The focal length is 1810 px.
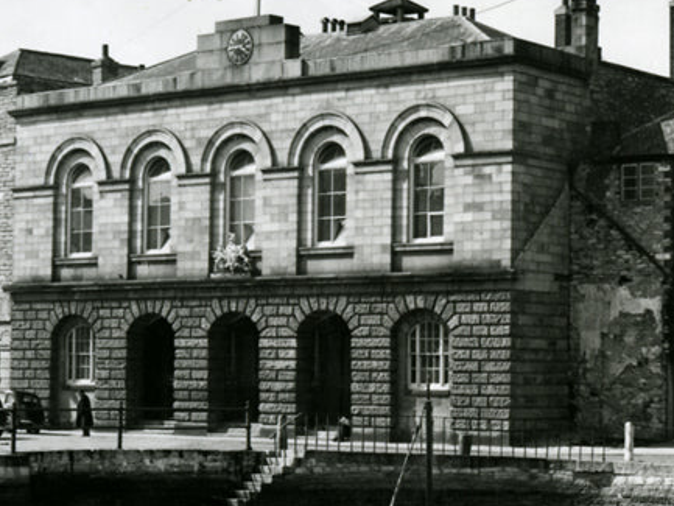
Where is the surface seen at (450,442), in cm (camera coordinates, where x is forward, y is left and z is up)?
(4233, -267, -446)

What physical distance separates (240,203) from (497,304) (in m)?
8.72

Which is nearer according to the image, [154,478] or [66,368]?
[154,478]

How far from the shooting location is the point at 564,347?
44.7m

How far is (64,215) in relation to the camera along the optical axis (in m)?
52.1

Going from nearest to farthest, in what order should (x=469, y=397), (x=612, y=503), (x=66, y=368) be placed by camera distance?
(x=612, y=503)
(x=469, y=397)
(x=66, y=368)

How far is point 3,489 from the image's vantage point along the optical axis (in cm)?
3504

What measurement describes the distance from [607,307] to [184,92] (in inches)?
521

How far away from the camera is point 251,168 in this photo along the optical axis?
48.7 metres

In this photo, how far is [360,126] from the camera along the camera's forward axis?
46352mm

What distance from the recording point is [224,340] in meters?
48.8

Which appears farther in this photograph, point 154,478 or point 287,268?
point 287,268

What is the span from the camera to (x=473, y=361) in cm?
4374

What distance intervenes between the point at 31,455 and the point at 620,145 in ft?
57.9

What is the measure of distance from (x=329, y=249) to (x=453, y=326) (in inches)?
167

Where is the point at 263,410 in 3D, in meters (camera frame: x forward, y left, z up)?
(47.01, 1.91, -4.10)

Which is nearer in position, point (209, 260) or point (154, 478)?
point (154, 478)

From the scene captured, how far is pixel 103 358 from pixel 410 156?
1090 cm

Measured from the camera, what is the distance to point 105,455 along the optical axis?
3672 cm

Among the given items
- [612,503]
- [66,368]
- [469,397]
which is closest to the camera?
[612,503]

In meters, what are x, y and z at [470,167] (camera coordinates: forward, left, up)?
(44.27, -3.25, 2.07)

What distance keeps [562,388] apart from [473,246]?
4130 mm

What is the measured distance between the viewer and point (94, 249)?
5118 cm
